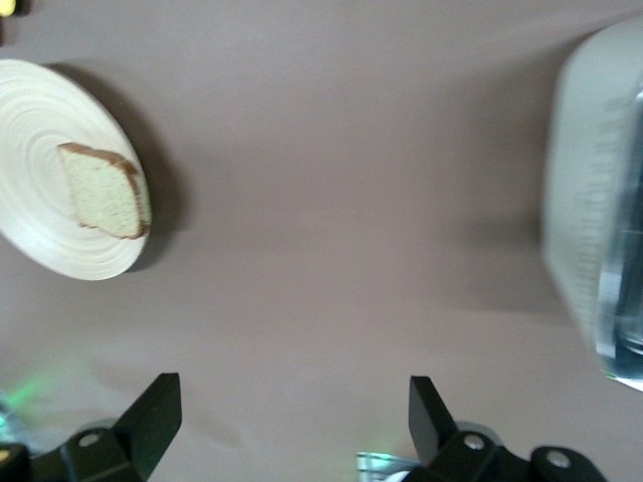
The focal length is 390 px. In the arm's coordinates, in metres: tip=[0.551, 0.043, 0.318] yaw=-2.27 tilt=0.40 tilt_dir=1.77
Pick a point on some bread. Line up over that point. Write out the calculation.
Bread: pixel (105, 183)
Where the gripper would land: (381, 185)
Offset right in the picture ~ -0.328 m
Offset up in the picture ~ -0.004 m
Picture right, in the arm's axes = (cos(yaw), sin(yaw)) = (cos(-2.27), sin(-2.27)) = (-0.644, -0.765)
Picture up, in the arm's axes = (-sin(yaw), cos(yaw)) = (0.765, -0.644)
Move = offset right * picture right + offset up * picture up = -0.328 * (-0.644, -0.765) + (-0.004) * (0.765, -0.644) = (0.208, 0.253) m
Target = tip + move = (0.551, 0.043) + (0.208, 0.253) = (0.759, 0.296) m
Length of the move = sqrt(0.208**2 + 0.253**2) = 0.328 m
Already lined up (within 0.02 m)? 0.328 >= 0.02, so no
